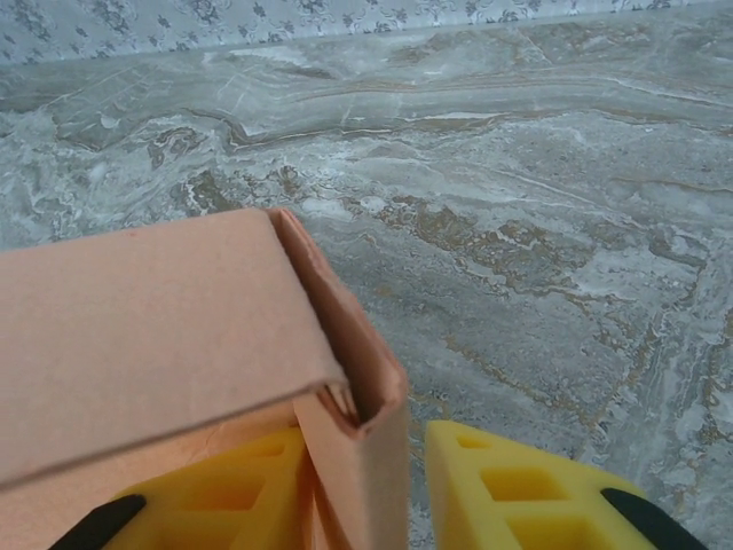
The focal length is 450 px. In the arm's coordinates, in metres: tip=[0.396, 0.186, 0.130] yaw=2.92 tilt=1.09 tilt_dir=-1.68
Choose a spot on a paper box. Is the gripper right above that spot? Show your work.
Paper box: pixel (235, 338)
Spot straight below the gripper: (373, 444)
Offset right in the picture ≈ -0.010 m
Offset up in the picture ≈ 0.003 m
Picture right, in the arm's axes = (cos(yaw), sin(yaw)) = (cos(2.92), sin(2.92)) = (-0.976, 0.220)
Picture up, in the arm's axes = (-sin(yaw), cos(yaw)) = (-0.220, -0.976)
Move = offset right × picture right + offset up × picture up = -0.010 × (-0.976, 0.220) + 0.003 × (-0.220, -0.976) = (0.009, -0.005) m
Goal = tip + move = (0.396, 0.186) + (0.009, -0.005) = (0.405, 0.181) m
Length of the move = √(0.009² + (-0.005)²) = 0.010 m
Lined up (within 0.02 m)? 0.010 < 0.02, so yes
